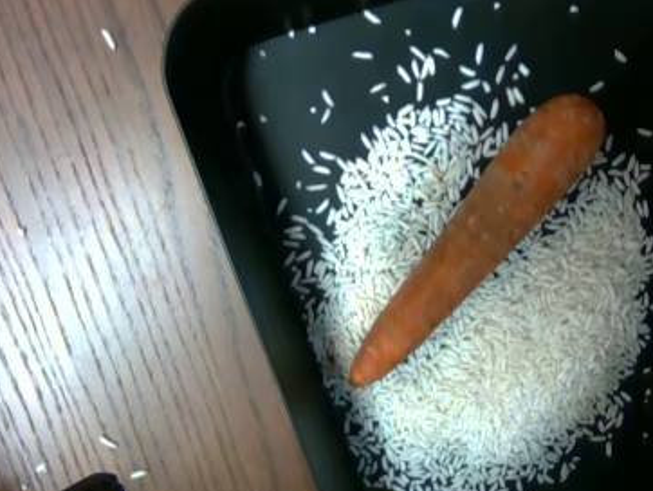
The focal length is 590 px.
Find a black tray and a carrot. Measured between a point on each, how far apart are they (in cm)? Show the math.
Black tray: pixel (222, 186), depth ≈ 19.1 cm
Carrot: pixel (484, 231), depth ≈ 19.9 cm
Offset across the image ≈ 8.7 cm
Depth offset = 19.9 - 19.1 = 0.8 cm
Straight-line distance = √(offset across the image² + depth offset²) = √(8.7² + 0.8²) = 8.7 cm
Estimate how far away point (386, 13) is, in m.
0.202
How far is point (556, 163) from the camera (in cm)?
19.3
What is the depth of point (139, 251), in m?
0.216
